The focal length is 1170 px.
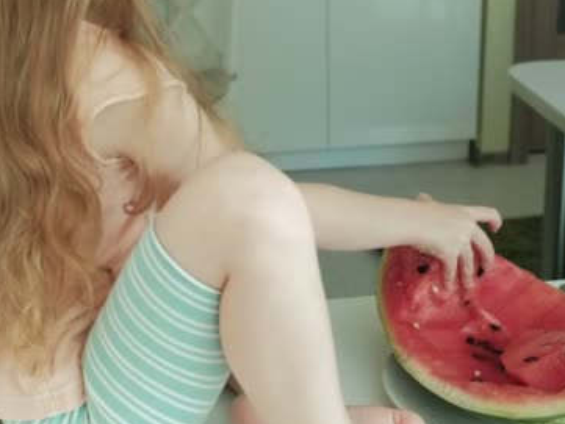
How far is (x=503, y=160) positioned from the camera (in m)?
3.42

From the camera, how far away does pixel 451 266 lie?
1.10 metres

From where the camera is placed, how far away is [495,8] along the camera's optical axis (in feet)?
10.7

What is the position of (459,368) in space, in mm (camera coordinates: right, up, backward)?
(158, -140, -1053)

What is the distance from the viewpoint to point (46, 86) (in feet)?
3.07

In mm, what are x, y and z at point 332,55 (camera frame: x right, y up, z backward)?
(137, 430, -3223)

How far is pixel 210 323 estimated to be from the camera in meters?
0.90

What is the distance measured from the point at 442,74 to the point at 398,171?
0.99ft

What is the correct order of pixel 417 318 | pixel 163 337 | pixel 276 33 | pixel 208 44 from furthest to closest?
pixel 276 33 → pixel 208 44 → pixel 417 318 → pixel 163 337

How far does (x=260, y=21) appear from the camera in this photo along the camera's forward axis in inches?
124

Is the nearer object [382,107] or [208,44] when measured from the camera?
[208,44]

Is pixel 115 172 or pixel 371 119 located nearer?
pixel 115 172

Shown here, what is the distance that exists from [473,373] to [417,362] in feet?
0.18

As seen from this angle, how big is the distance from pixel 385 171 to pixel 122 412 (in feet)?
8.10

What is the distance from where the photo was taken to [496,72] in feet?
11.0

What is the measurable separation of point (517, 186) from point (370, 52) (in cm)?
55

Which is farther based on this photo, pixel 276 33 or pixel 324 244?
pixel 276 33

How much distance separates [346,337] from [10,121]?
420 mm

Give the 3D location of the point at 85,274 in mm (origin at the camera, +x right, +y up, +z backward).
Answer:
(-168, -53, -995)

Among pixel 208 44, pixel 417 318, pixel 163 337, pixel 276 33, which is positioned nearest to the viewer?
pixel 163 337

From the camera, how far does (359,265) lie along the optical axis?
2.70 m

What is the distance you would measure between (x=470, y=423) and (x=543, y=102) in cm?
69

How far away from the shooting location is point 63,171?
0.95 m
